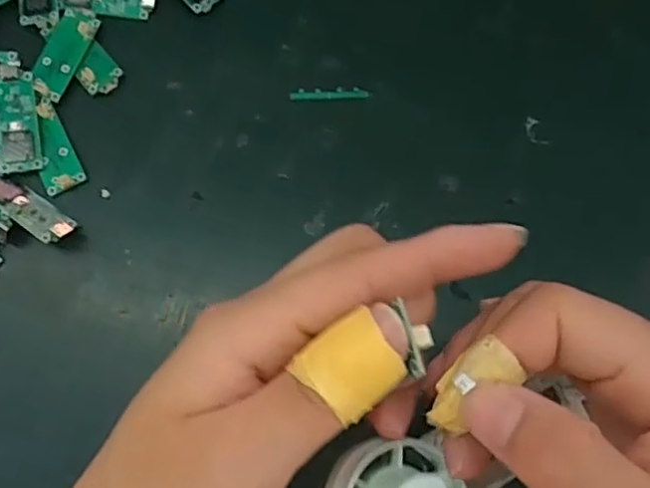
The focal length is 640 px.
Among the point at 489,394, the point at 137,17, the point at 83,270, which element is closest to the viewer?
the point at 489,394

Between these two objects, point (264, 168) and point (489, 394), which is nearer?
point (489, 394)

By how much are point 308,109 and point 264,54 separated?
37 millimetres

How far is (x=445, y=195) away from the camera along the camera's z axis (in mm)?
301

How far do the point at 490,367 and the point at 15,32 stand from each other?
0.917 feet

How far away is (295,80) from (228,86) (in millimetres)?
33

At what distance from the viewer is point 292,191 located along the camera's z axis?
29.9cm

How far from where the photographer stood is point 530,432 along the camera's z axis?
5.67 inches

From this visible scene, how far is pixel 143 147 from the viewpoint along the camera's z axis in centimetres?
30.1

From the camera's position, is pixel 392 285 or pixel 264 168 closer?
pixel 392 285

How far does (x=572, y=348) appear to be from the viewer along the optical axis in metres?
0.156

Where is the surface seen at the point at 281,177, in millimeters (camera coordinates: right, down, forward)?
(-21, -31, 301)

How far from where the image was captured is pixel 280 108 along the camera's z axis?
30.9cm

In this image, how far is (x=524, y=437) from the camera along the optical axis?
14.4 cm

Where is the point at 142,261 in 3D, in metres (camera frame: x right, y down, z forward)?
(-0.082, 0.008, 0.286)

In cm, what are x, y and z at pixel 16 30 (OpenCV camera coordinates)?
(-15.2, -10.5, 31.0)

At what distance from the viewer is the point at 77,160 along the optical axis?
11.71 inches

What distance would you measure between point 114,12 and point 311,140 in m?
0.120

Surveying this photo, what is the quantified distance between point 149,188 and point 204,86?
0.058 metres

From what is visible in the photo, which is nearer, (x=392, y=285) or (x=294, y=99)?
(x=392, y=285)

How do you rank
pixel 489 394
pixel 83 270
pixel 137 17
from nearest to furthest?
pixel 489 394 < pixel 83 270 < pixel 137 17

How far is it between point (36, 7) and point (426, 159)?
206 mm

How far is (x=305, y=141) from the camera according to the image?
305 mm
